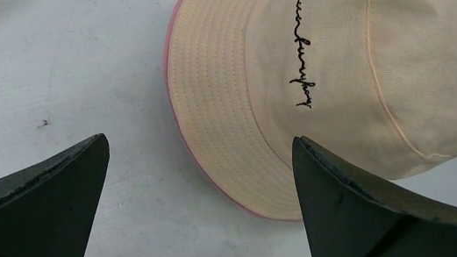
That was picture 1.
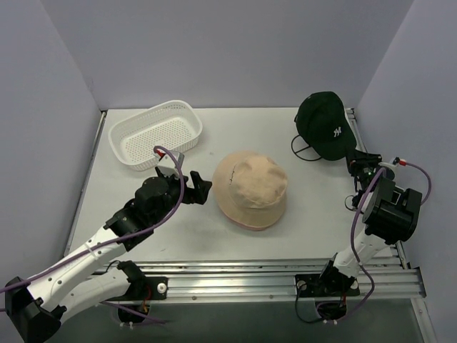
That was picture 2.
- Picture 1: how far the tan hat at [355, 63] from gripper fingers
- approx. 4.5 inches
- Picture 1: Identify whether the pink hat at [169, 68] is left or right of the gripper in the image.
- left
